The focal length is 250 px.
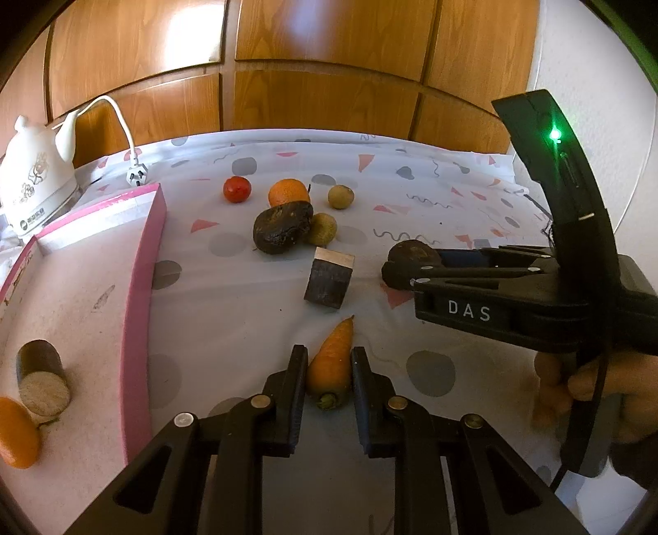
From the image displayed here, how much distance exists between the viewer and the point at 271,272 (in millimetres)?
169

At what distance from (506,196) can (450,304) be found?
0.493 meters

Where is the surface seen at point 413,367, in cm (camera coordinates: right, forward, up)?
(4.8, 12.9, -4.5)

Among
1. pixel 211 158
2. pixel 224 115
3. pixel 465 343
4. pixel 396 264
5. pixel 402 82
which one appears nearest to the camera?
pixel 465 343

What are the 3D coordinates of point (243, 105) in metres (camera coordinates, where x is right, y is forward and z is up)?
(-0.144, 0.338, 0.311)

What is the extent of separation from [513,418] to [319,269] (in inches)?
5.86

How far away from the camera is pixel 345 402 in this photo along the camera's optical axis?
0.111 m

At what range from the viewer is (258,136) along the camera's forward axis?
14.40 inches

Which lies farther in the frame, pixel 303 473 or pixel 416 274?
pixel 416 274

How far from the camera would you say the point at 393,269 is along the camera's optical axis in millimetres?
167

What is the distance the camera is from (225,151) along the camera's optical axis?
13.04 inches

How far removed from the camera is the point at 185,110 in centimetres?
30.2

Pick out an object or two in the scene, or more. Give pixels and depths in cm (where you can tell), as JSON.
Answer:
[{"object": "dark lumpy root", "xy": [281, 226], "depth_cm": 16.8}, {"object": "white kettle", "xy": [38, 180]}, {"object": "pink box", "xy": [144, 289], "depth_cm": 12.2}, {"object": "tomato", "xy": [237, 189], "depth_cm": 22.2}, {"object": "orange carrot", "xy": [332, 366], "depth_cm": 10.8}, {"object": "cut dark chunk", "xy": [329, 278], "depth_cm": 13.6}]

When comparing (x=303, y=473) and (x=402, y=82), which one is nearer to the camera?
(x=303, y=473)

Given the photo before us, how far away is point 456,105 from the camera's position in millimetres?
420

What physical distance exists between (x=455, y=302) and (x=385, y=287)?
0.080 meters

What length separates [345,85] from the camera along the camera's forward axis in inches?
14.03

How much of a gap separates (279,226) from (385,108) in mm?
424
